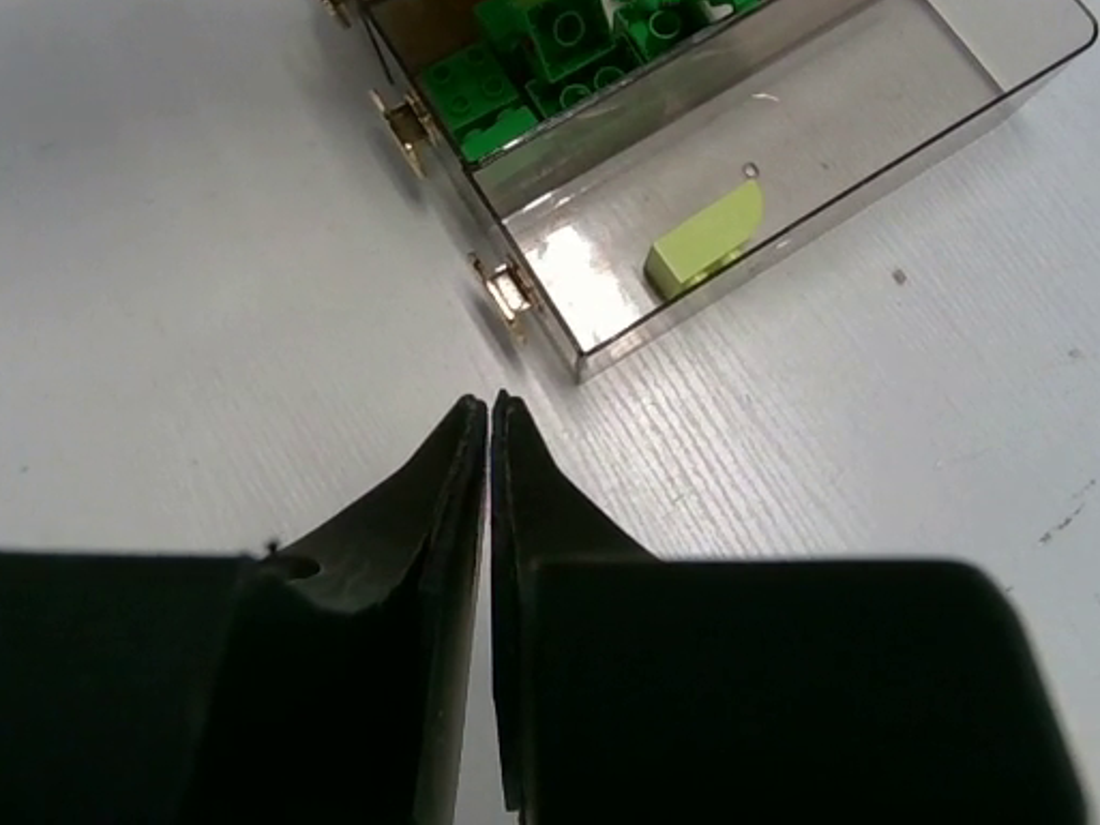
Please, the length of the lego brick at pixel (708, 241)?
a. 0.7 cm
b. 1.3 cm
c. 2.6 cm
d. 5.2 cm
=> d.
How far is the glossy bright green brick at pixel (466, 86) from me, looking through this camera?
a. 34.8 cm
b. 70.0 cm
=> a.
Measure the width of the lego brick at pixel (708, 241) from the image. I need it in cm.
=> 2.1 cm
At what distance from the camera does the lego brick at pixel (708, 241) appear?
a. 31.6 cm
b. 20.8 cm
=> a.
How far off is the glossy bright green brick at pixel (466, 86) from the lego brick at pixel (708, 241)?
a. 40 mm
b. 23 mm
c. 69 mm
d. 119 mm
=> d.
